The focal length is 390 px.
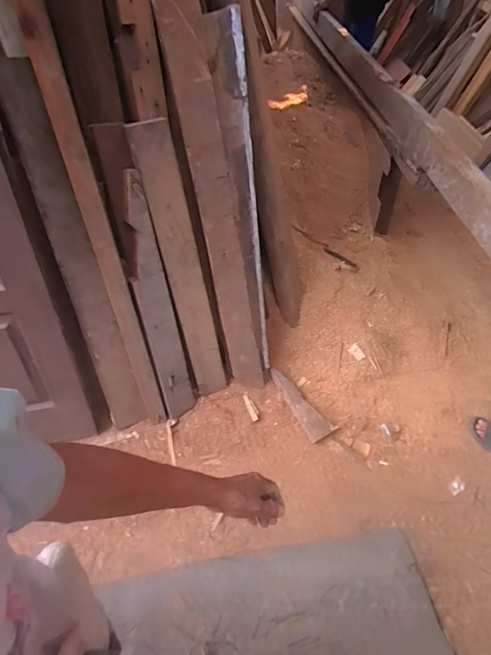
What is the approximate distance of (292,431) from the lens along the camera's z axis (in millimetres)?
1418

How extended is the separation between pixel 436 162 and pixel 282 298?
69.6 centimetres

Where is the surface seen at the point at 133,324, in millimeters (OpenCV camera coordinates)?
(-338, -9, 1166)

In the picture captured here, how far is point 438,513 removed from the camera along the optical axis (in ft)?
4.262

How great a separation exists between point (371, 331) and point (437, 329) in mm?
342

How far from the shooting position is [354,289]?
63.29 inches

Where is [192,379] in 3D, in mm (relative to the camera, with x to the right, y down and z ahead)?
(-188, 184, 1357)

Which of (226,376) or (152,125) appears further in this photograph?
(226,376)

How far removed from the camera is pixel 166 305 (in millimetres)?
1161

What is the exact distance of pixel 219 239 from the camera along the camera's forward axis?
1153 mm

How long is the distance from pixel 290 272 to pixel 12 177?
91.0cm

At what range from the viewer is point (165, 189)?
103.7 centimetres

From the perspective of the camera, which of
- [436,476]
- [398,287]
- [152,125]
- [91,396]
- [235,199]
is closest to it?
[152,125]

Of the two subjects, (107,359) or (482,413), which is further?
(482,413)

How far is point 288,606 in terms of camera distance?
3.628ft

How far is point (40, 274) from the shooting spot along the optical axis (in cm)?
104.0

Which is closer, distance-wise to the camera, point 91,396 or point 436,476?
point 91,396

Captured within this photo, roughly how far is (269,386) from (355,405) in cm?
35.6

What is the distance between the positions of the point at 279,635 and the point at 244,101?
4.750 ft

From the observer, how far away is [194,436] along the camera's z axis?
4.460ft

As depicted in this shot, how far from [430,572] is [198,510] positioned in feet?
2.438

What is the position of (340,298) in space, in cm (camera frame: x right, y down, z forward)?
(39.0, -11.9, 158.8)

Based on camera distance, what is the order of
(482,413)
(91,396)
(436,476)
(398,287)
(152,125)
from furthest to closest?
(398,287) → (482,413) → (436,476) → (91,396) → (152,125)
